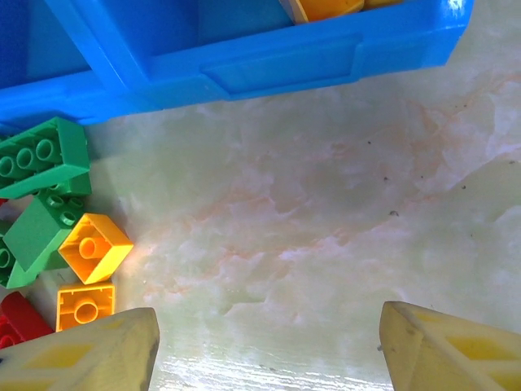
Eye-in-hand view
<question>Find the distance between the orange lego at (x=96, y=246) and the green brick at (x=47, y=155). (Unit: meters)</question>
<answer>roughly 0.064 metres</answer>
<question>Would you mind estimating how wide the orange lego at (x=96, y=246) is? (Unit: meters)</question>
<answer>roughly 0.037 metres</answer>
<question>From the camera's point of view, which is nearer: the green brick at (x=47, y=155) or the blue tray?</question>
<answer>the blue tray</answer>
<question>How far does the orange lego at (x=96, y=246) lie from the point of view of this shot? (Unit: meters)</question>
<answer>roughly 0.197 metres</answer>
